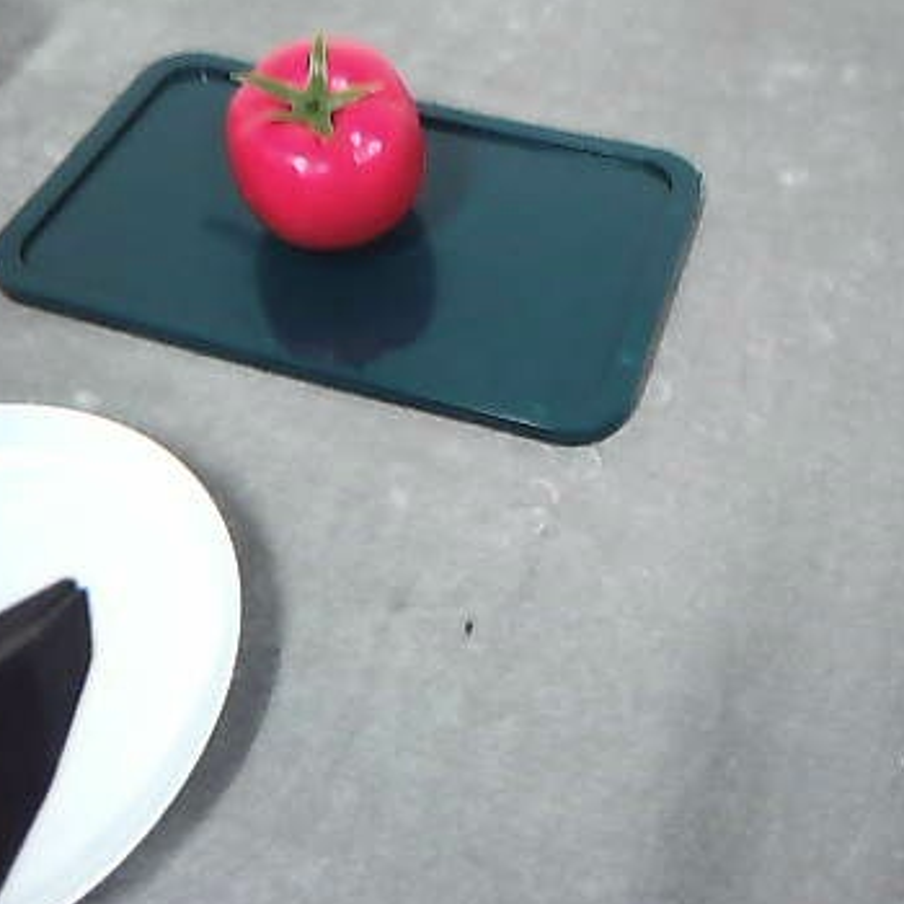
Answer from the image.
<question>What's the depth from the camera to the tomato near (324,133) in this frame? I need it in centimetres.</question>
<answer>43.3 cm.</answer>
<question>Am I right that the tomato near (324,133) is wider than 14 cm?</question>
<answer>Nope.</answer>
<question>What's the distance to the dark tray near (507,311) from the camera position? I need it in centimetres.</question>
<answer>45.2 cm.</answer>
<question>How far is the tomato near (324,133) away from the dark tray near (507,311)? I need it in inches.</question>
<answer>3.8 in.</answer>
